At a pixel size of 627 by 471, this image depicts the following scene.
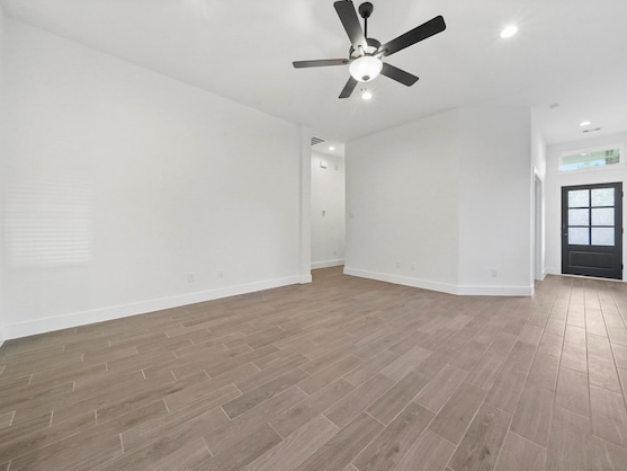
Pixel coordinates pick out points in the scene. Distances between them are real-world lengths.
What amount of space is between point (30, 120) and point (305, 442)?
12.6ft

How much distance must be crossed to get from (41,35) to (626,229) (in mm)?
9736

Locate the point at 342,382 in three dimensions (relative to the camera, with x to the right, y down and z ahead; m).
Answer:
(0.22, 1.06, 1.82)

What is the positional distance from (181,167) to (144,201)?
670 mm

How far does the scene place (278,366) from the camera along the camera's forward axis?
204 centimetres

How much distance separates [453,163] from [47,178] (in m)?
5.41

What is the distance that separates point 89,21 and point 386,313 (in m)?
4.50

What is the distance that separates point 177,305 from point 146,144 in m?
2.17

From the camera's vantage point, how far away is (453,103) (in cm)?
393

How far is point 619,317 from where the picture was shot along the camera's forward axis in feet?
9.95

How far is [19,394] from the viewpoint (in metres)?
1.77

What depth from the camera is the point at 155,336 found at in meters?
2.64

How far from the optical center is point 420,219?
4.64m

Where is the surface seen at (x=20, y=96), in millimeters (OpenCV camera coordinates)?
(-2913, -1391, 2612)

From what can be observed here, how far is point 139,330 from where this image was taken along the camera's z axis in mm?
2778

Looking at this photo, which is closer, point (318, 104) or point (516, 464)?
point (516, 464)

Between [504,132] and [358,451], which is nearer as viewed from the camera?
[358,451]

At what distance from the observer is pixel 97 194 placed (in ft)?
9.84

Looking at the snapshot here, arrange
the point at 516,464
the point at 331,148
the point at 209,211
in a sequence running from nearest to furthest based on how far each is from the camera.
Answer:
1. the point at 516,464
2. the point at 209,211
3. the point at 331,148

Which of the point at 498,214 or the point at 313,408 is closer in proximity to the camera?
the point at 313,408

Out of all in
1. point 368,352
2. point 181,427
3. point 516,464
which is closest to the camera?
point 516,464

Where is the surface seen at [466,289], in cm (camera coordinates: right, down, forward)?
(255, 88, 407)

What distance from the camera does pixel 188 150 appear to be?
366cm
